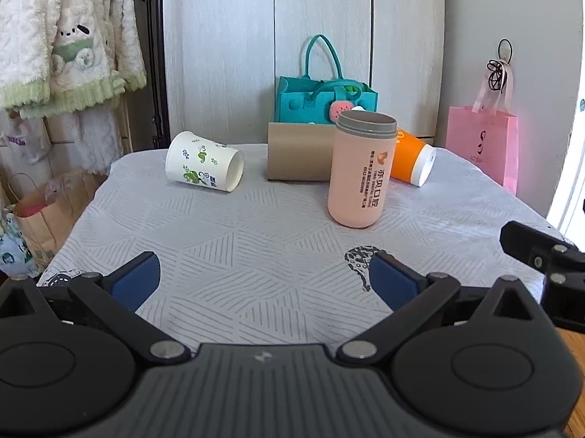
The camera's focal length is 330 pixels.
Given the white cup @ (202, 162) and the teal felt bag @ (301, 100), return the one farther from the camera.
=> The teal felt bag, it's more distant.
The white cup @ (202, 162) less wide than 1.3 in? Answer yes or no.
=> No
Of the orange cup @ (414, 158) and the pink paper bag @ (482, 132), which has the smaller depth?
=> That's the orange cup.
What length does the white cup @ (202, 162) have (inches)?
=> Roughly 3.9 in.
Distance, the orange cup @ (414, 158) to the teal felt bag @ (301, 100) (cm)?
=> Straight line: 51.0 cm.
